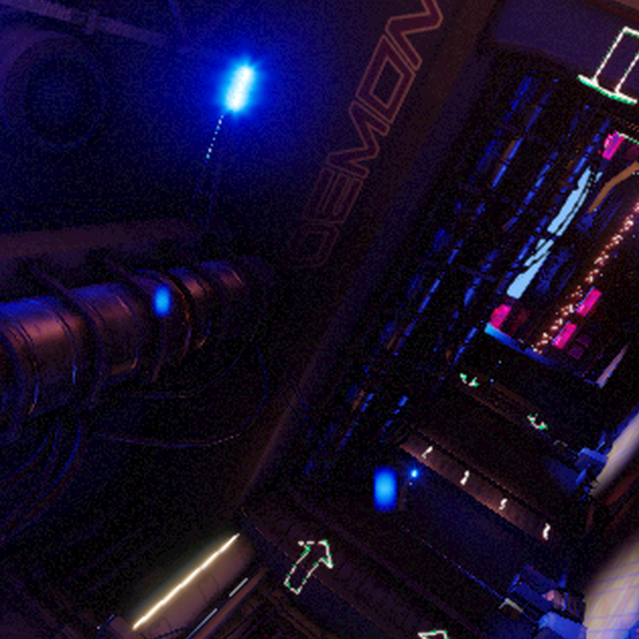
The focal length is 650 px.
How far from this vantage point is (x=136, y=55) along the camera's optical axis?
16182 millimetres

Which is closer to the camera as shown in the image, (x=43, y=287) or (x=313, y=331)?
(x=43, y=287)

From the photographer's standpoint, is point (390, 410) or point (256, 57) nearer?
point (256, 57)

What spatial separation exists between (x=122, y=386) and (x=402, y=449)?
15.1 metres

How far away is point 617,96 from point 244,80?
23.0 ft

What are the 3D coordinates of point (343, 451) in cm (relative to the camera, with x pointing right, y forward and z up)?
(67, 1984, -414)

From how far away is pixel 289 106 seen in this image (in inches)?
568

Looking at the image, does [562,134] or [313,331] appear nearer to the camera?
[313,331]

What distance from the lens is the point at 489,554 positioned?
21.7 meters

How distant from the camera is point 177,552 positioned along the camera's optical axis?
1720 cm

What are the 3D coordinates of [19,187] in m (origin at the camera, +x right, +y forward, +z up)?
(-8.99, 18.96, 3.85)

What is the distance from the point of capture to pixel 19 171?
742 inches

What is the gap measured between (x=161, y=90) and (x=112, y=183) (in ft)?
9.19

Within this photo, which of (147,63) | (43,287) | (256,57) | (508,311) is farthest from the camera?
(508,311)

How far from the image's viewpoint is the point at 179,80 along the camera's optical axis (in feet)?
51.5

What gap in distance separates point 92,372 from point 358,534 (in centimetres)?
1237

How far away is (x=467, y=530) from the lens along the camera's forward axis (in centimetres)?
2235

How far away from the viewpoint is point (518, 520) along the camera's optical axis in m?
24.0

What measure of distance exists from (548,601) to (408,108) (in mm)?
14048

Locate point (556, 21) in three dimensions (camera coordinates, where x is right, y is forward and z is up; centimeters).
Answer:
(400, 1225, 506)

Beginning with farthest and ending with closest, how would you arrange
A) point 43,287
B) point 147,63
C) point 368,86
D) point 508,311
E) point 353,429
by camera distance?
point 508,311
point 353,429
point 147,63
point 368,86
point 43,287

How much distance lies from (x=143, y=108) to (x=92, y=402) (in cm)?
931

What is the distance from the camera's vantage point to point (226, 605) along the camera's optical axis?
15.2 metres
